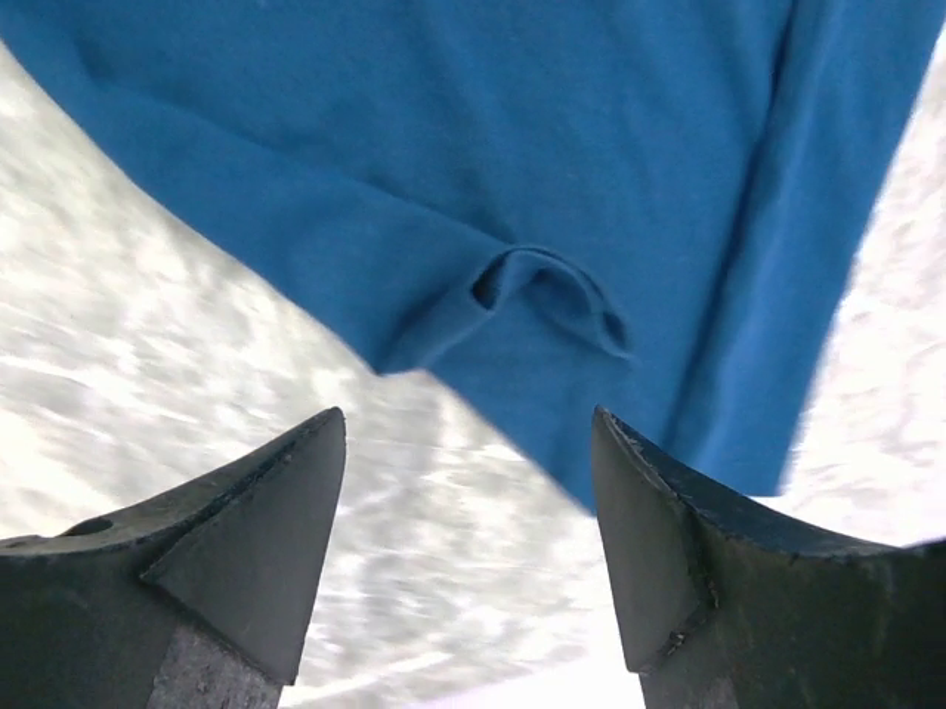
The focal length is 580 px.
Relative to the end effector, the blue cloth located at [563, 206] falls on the right.
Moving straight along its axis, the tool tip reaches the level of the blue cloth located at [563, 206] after 104 millimetres.
